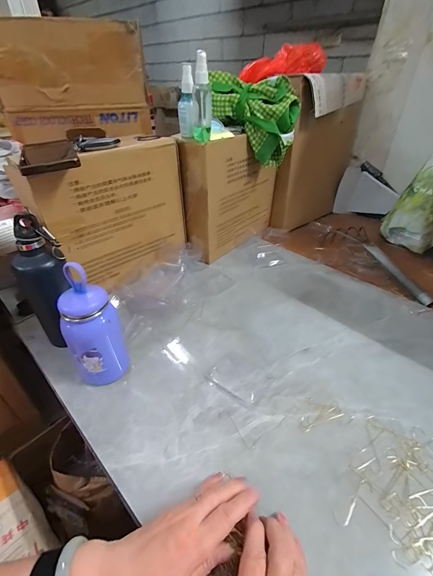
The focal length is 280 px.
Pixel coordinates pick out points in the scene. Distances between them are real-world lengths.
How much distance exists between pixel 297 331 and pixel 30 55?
776 millimetres

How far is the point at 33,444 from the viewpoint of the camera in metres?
0.720

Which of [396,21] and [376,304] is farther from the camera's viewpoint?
[396,21]

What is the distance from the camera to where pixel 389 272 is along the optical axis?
677 mm

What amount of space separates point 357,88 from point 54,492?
1.239m

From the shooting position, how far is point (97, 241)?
0.550 metres

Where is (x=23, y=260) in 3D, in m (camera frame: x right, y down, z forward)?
(-0.274, -0.039, 0.400)

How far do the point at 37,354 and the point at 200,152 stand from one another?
474 millimetres

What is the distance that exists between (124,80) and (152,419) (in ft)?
2.340

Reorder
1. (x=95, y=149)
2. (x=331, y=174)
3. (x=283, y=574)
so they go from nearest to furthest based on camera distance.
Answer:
1. (x=283, y=574)
2. (x=95, y=149)
3. (x=331, y=174)

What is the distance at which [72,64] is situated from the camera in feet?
2.025

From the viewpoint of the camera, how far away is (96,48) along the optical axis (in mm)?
617

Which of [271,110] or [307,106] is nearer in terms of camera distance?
[271,110]

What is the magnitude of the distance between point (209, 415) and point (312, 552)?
178 millimetres

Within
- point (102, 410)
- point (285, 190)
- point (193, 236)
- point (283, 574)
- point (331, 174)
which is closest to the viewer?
point (283, 574)

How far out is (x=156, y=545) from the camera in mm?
246

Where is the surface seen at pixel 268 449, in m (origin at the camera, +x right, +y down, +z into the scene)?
(0.065, 0.205, 0.359)

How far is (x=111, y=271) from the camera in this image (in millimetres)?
599

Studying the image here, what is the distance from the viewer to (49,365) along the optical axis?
47.2cm

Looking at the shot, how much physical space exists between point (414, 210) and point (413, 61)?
1.326 ft

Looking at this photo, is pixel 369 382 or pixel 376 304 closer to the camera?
pixel 369 382

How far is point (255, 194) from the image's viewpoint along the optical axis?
0.743m

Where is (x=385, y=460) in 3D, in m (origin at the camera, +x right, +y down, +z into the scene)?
(0.209, 0.214, 0.349)
